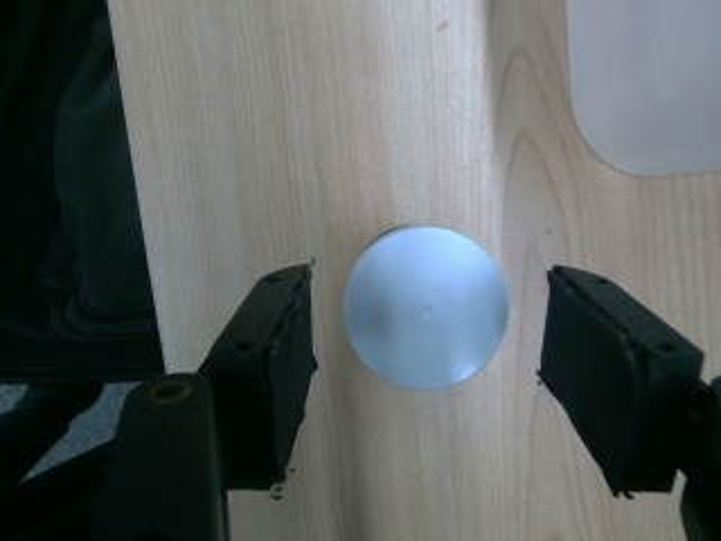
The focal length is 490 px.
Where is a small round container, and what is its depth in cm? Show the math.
Location: (424, 294)
Edges: (345, 307), (508, 307)
Apparent span = 508 − 345 = 163 px
Physical span ≈ 3.6 cm
Depth = focal length × physical span ÷ apparent span = 490 × 3.6 ÷ 163 = 10.8 cm
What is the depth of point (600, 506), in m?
0.18
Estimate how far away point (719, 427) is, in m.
0.06
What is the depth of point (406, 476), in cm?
17.8
